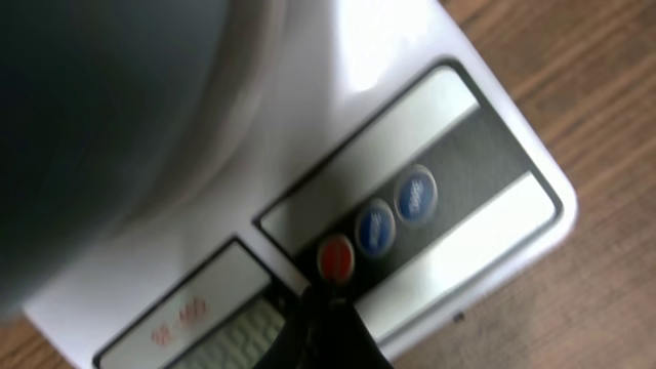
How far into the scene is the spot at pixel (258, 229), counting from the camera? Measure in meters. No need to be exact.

0.09 meters.

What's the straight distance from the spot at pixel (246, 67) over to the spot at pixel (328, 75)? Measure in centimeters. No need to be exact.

2 centimeters.

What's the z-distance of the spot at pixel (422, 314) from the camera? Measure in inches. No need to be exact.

4 inches.

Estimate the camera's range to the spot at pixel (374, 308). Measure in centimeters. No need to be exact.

10 centimeters.

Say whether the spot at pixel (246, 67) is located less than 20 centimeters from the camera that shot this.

Yes.

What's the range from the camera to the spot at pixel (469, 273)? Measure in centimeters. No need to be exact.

10 centimeters.

